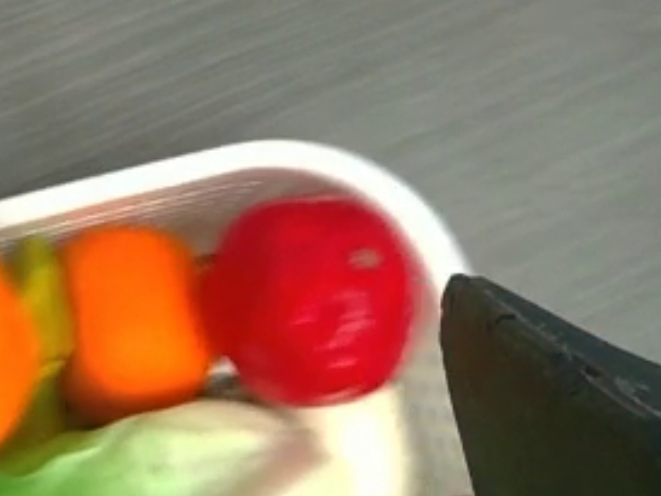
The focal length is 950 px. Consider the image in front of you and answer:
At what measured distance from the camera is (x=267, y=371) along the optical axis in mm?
314

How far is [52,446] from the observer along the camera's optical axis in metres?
0.293

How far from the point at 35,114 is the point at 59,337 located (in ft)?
0.396

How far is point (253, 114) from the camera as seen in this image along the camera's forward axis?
418mm

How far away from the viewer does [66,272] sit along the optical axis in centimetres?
33.2

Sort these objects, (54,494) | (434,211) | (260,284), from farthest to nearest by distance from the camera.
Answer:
1. (434,211)
2. (260,284)
3. (54,494)

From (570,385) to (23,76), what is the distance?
0.334 meters

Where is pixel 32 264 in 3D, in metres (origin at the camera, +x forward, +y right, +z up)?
(0.317, -0.102, -0.006)

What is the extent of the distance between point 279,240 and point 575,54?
0.221 m

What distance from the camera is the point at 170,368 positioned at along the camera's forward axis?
0.331 m

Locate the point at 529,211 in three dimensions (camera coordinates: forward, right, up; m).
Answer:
(0.453, 0.089, 0.017)

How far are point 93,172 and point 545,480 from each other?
1.026 ft

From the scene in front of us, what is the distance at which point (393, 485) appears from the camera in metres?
0.373

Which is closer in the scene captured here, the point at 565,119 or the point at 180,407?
the point at 180,407

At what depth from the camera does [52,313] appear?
0.314 meters

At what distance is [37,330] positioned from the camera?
30.8cm

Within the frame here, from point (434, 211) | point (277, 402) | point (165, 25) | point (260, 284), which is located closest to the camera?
point (260, 284)

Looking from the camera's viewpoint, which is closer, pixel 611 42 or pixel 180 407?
pixel 180 407

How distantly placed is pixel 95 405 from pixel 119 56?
0.512 feet

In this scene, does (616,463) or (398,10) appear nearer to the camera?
(616,463)

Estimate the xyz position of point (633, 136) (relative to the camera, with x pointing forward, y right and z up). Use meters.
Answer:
(0.468, 0.139, 0.053)

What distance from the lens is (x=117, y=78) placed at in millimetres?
402

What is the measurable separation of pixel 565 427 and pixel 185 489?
211 mm
